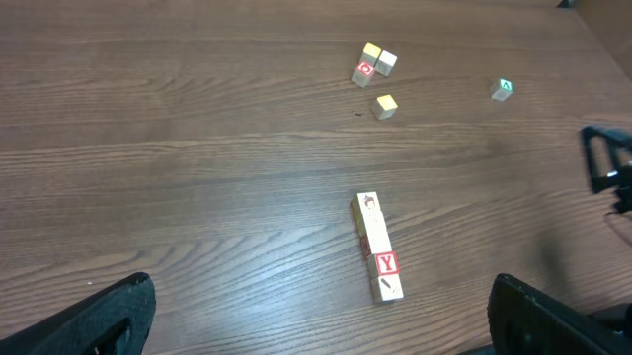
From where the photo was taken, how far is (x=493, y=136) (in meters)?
0.626

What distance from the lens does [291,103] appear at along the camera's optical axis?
55.3 centimetres

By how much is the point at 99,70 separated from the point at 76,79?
0.034 metres

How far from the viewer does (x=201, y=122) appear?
19.59 inches

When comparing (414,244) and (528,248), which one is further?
(528,248)

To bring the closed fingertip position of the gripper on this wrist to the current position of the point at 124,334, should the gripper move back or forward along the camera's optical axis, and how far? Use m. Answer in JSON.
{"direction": "back", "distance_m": 0.021}

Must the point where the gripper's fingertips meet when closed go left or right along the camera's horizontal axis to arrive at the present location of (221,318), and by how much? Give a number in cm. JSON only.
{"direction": "left", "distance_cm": 11.6}

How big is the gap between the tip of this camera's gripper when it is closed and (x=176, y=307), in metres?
0.353

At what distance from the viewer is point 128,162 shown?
0.444 metres

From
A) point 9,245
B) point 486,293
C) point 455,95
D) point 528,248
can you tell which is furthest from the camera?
point 455,95

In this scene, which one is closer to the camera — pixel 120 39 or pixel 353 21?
pixel 120 39

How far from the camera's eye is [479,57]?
0.727 meters

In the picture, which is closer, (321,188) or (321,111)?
(321,188)

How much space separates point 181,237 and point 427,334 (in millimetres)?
354

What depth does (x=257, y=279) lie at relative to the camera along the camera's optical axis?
1.365ft

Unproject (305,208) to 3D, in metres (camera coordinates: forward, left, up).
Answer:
(0.474, 0.018, -0.044)

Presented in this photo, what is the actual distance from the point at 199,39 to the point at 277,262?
41.7 cm

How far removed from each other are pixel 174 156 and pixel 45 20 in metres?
0.329

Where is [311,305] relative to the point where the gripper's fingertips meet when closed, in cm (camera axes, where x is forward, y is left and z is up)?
(32.2, 0.7, -13.1)

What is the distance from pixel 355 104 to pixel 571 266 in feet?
1.502

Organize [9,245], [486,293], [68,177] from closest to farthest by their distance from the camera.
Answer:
[486,293], [9,245], [68,177]

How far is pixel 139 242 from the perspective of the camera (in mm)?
403

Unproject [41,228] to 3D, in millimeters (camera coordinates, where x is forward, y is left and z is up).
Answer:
(385, 335, -61)

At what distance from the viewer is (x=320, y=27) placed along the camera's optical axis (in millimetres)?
654

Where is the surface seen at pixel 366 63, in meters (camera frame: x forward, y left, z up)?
(0.591, -0.090, 0.212)

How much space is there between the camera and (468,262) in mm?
494

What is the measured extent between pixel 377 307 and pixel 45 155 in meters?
0.490
